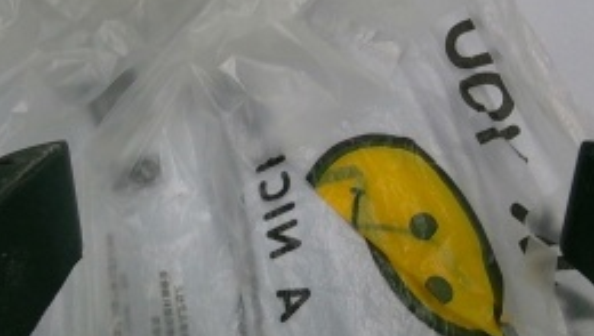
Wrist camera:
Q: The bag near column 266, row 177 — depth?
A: It's about 22.2 centimetres away.
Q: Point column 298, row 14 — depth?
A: 22.1 centimetres from the camera.
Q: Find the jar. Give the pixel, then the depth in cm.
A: There isn't a jar in this view.
